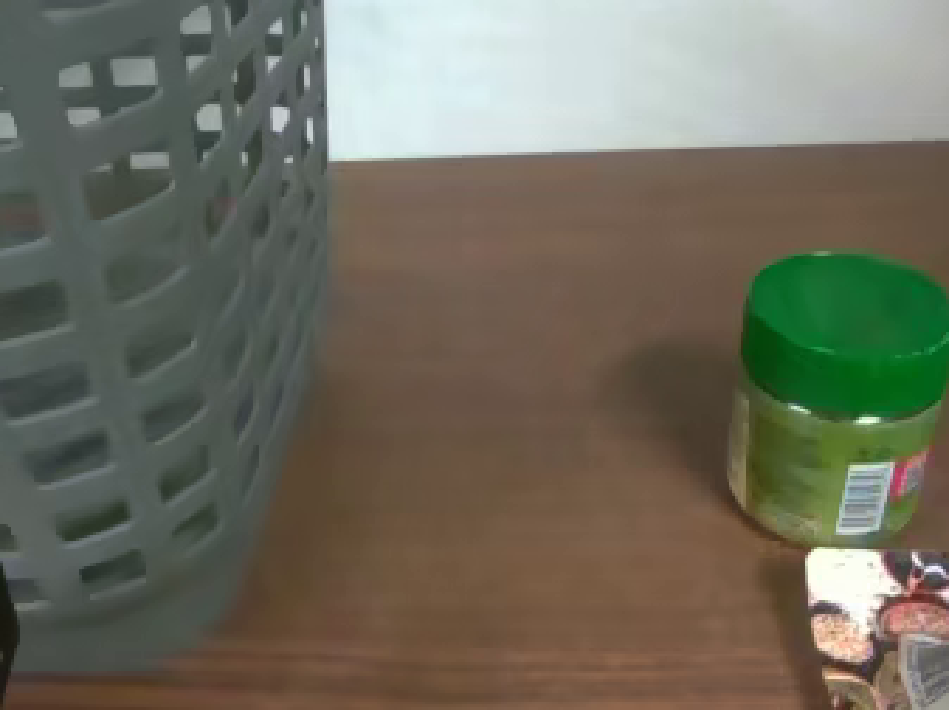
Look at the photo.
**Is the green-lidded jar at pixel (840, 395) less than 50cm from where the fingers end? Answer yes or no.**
Yes.

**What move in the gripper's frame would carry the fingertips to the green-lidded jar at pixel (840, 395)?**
Right by 10.2cm / down by 8.3cm / forward by 16.2cm.

